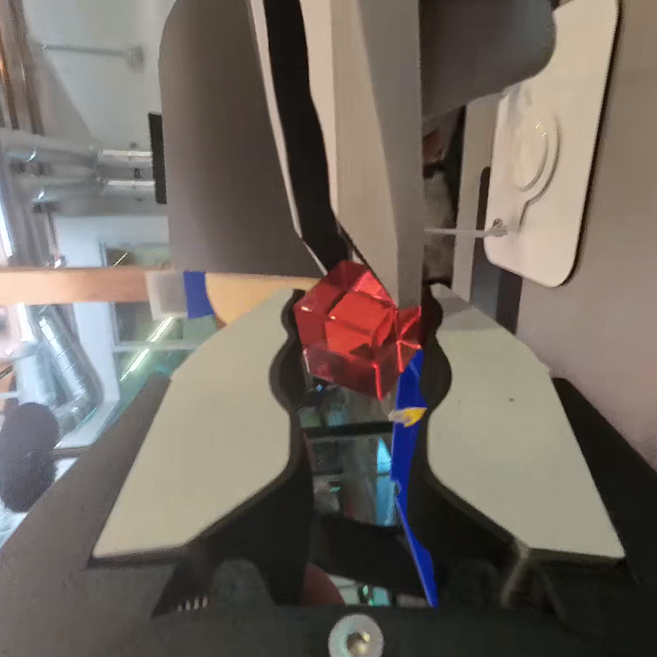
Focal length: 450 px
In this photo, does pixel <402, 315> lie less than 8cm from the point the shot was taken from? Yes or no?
No.
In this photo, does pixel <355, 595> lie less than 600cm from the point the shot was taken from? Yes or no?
Yes.
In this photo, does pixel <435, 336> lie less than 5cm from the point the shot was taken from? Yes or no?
No.
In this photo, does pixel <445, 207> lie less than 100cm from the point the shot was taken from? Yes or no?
No.
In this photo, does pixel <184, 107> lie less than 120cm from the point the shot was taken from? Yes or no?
Yes.
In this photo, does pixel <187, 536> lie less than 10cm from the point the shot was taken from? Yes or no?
Yes.
